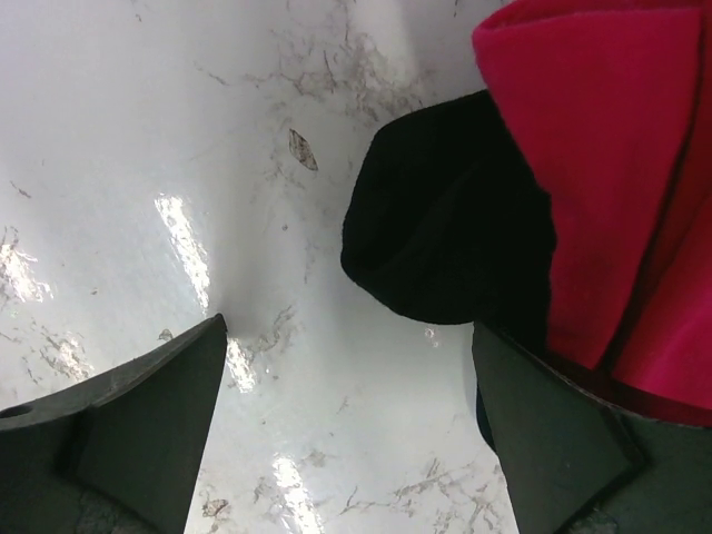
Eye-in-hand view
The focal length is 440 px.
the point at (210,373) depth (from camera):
13.3 cm
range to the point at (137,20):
12.0 cm
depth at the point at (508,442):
11.7 cm
